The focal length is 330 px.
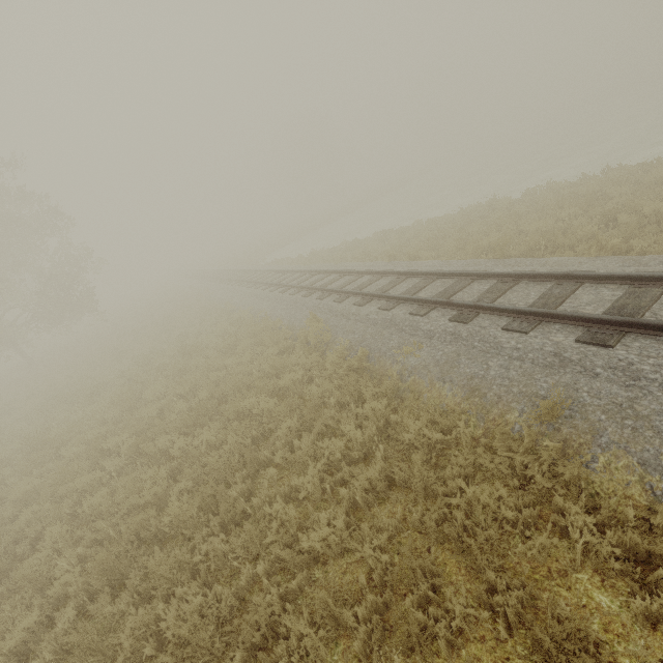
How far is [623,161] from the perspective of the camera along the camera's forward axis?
17.8 meters

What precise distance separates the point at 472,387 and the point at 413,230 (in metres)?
14.3

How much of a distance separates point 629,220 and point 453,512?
9.65 m

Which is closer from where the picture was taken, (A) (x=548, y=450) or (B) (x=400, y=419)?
(A) (x=548, y=450)

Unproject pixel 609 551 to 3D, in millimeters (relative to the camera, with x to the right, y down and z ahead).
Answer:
(2606, 2062, 3105)

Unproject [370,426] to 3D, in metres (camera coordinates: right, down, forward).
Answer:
(0.65, 1.59, 5.56)

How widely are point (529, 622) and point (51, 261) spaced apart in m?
33.8

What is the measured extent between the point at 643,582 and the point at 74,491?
9749 mm

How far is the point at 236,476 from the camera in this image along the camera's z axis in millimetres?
5945

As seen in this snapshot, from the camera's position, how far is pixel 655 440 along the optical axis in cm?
362

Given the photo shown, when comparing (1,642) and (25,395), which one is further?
(25,395)

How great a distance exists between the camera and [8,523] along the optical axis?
7.25m

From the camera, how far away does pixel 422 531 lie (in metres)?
4.20

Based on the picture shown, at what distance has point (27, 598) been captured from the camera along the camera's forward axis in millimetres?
5121

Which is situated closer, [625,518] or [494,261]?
[625,518]

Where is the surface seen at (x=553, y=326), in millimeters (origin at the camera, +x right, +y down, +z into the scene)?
(3833, -80, 5719)

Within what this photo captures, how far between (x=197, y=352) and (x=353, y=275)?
677 cm

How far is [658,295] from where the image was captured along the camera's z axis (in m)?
5.35

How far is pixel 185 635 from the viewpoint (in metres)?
3.47

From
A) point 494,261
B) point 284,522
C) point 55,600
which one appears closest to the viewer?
point 284,522

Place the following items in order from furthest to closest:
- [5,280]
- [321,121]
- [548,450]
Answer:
[321,121]
[5,280]
[548,450]

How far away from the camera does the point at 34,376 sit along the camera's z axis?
19.9m
